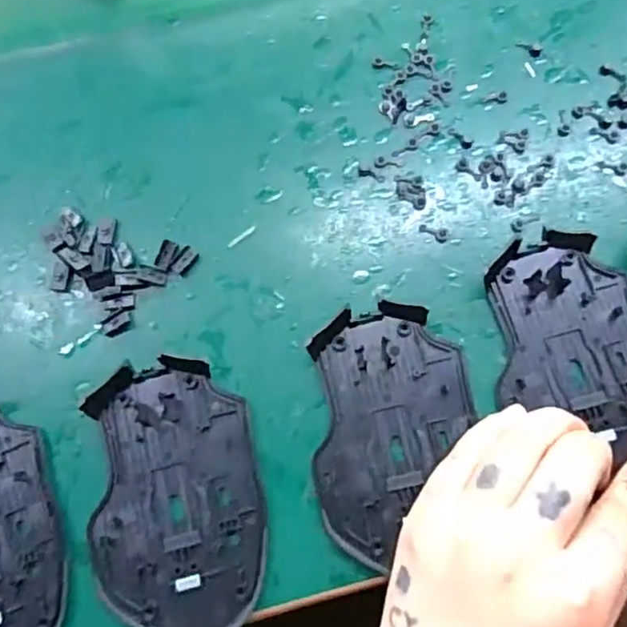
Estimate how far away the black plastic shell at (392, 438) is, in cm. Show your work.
Edge pixels: (378, 304), (389, 573)
True size ~ 11.8 cm
Size in pixels = sqrt((389 - 378)**2 + (573 - 304)**2) = 269 px
Focal length ~ 640 px
Distance from the camera = focal length * true size / size in pixels = 640 * 11.8 / 269 = 28.1 cm
